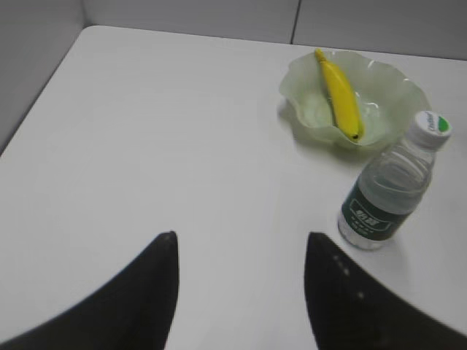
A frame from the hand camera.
Would the white cap near <430, 130> be close enough for the gripper if its fingertips can move just 12 centimetres?
[1] No
[2] Yes
Answer: 1
Quick one: left or right to line the gripper up with the banana?
[1] left
[2] right
Answer: 2
To get the white cap near <430, 130> over to the banana, would it have to move closer to the camera or farther from the camera?
[1] farther
[2] closer
Answer: 1
